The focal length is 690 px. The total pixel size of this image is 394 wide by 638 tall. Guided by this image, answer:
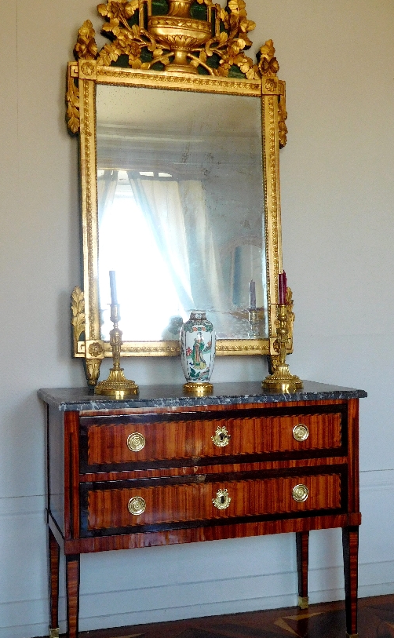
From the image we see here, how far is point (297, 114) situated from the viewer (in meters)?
3.01

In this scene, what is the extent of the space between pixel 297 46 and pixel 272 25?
5.5 inches

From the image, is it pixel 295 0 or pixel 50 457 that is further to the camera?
pixel 295 0

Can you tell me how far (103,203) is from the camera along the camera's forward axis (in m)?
2.70

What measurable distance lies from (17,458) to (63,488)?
21.0 inches

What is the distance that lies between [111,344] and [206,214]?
70 centimetres

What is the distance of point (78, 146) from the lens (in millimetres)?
2714

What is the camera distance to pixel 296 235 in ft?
9.78

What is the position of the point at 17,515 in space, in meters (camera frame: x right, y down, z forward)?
(-0.69, 0.76, 2.62)

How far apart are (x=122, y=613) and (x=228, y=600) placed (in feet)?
1.44

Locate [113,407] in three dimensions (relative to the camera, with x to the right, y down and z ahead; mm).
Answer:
(-267, 284, 2190)

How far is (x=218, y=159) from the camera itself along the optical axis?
2.84 m

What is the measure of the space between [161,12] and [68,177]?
78cm

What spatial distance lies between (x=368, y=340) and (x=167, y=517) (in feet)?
4.36

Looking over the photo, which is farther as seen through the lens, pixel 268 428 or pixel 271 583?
pixel 271 583

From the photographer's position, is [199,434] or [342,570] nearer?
[199,434]

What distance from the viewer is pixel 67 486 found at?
85.0 inches

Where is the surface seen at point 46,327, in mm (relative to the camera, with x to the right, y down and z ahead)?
(-586, 34, 2681)

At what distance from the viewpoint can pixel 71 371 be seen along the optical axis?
8.86 ft

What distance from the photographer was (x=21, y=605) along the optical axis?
8.50 feet

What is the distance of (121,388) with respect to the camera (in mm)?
2338
